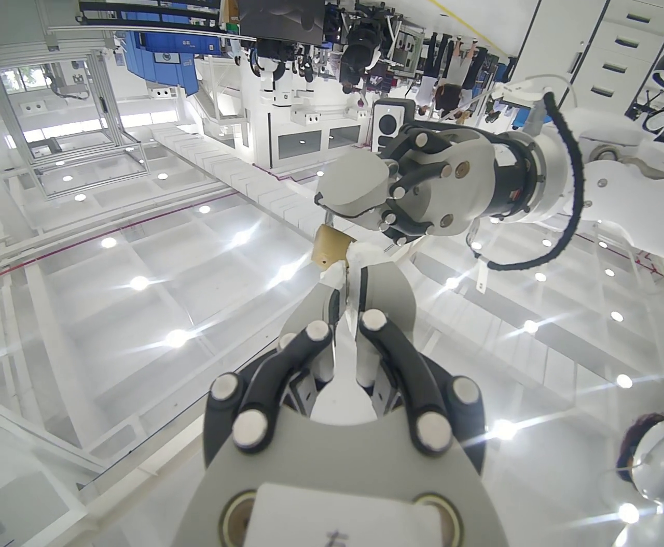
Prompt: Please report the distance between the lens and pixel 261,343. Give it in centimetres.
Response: 291.5 centimetres

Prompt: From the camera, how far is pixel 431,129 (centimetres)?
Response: 18.3 centimetres

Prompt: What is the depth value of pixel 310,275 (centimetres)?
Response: 392.4 centimetres

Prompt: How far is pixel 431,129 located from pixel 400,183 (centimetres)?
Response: 5.3 centimetres

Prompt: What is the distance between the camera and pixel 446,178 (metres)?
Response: 0.180 metres

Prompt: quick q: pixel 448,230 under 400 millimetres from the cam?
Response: yes

